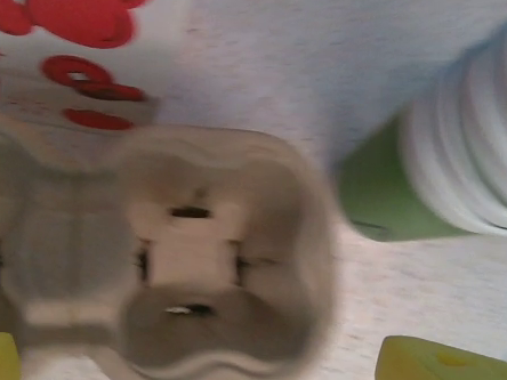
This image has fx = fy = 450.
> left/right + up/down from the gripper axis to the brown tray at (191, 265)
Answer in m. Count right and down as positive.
[-0.003, 0.051]
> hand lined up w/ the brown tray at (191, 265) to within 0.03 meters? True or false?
False.
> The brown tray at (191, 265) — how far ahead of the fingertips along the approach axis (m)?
0.103
